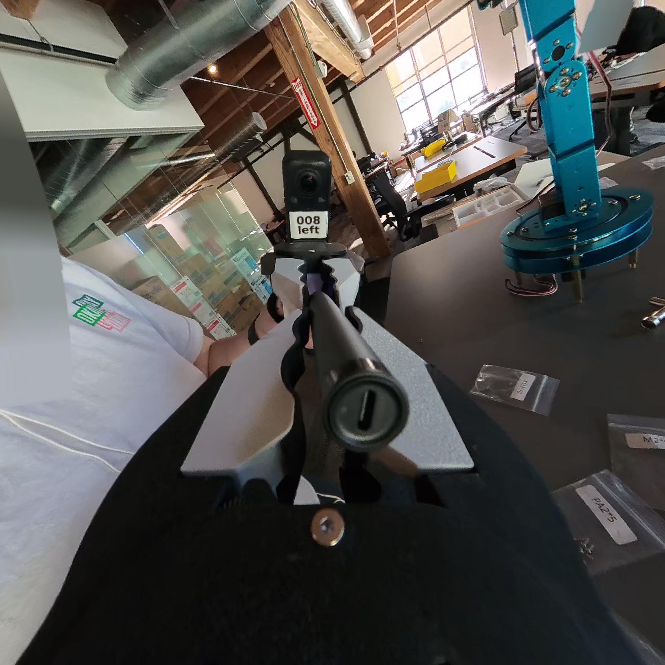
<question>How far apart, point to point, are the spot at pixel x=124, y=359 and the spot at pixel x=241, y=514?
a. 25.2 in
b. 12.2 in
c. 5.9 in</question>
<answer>b.</answer>
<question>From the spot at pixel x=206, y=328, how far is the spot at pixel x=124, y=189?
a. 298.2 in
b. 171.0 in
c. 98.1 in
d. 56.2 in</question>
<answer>c.</answer>
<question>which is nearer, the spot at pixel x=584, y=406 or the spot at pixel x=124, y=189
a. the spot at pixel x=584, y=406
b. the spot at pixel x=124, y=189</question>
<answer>a.</answer>
